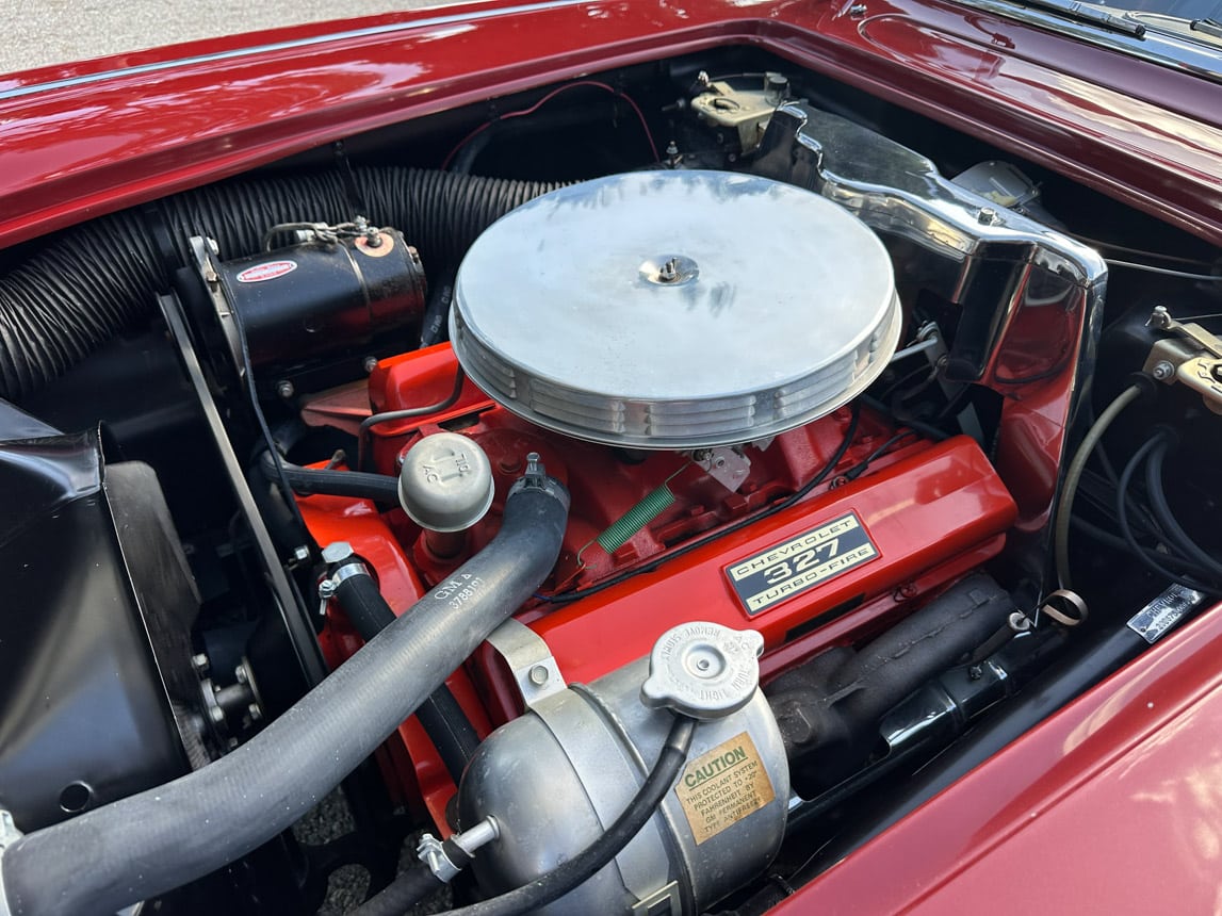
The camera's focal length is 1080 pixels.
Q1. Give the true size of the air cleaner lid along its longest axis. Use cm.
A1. It comes to about 36 cm.

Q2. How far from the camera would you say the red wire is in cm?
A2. Looks like 130 cm.

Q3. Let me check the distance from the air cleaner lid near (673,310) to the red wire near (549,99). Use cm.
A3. Roughly 55 cm in a straight line.

